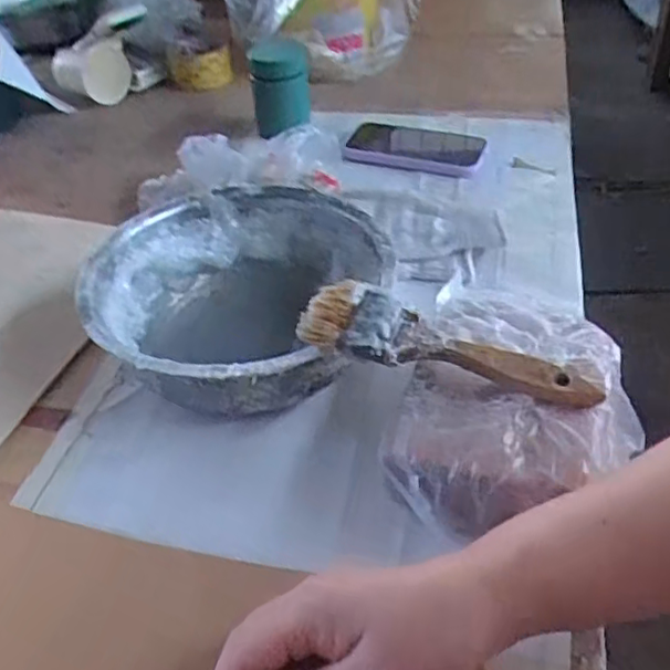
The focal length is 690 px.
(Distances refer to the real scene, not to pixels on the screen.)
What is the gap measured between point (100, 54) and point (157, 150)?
205 mm

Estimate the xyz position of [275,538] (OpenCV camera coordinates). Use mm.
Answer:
(-36, 123, 419)

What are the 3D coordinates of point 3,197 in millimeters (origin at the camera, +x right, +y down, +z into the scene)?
(-366, -152, 765)

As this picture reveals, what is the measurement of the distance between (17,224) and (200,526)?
41.0 centimetres

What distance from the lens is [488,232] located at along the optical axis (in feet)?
2.01

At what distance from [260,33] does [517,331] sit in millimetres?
729

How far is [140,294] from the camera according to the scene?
21.73 inches

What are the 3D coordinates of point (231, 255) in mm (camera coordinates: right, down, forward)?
(-88, -67, 590)

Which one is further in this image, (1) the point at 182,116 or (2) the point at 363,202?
(1) the point at 182,116

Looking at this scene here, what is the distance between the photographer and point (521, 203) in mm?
672

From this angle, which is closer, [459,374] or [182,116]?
[459,374]

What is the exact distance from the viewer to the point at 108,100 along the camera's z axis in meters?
0.93

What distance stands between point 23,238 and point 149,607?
423 millimetres

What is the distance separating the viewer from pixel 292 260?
0.59 meters

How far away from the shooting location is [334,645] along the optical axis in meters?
0.28

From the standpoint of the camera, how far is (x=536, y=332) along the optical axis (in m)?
0.44

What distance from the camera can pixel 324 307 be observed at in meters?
0.42

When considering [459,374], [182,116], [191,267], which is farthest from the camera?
[182,116]

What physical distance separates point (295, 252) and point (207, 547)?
10.36 inches

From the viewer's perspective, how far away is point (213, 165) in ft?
2.25

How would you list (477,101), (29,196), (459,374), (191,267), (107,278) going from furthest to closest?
1. (477,101)
2. (29,196)
3. (191,267)
4. (107,278)
5. (459,374)

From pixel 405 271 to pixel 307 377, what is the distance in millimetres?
185

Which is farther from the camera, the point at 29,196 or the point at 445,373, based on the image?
the point at 29,196
